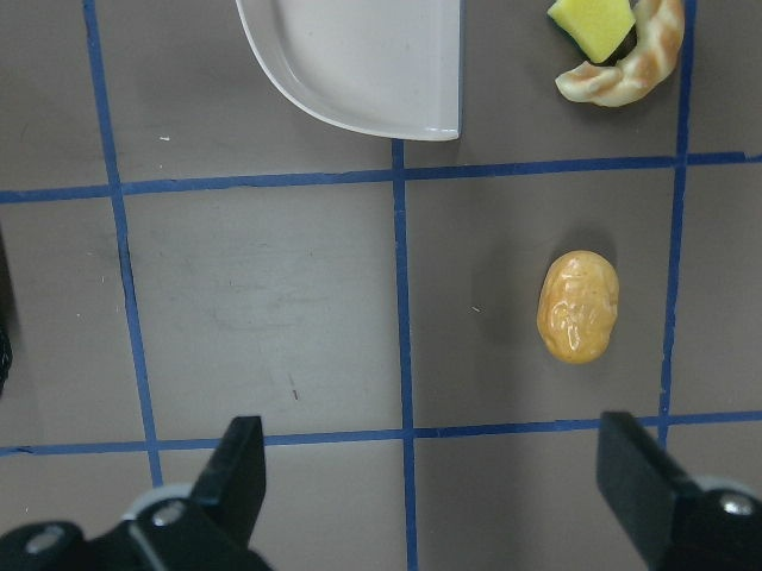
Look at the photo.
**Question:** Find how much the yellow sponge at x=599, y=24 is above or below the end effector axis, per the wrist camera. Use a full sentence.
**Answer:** On the wrist cam picture, the yellow sponge at x=599, y=24 is away from where the fingers aim, vertically, by 0.177m up.

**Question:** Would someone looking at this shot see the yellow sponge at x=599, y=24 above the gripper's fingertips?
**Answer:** Yes.

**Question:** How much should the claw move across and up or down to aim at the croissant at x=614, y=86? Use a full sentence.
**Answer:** Pointing the fingers straight at the croissant at x=614, y=86 calls for a shift of 0.157m to the right and 0.133m up.

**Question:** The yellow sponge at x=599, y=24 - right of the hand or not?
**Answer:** yes

